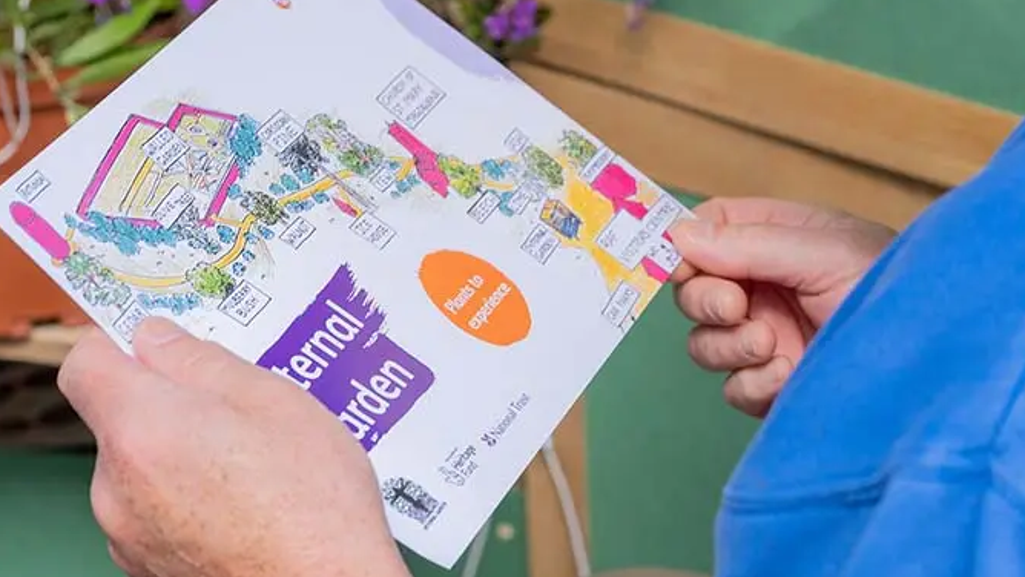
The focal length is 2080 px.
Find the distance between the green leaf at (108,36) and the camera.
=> roughly 87.9 centimeters
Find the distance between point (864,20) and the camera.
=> roughly 95.2 centimeters
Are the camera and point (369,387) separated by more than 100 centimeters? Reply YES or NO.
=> NO
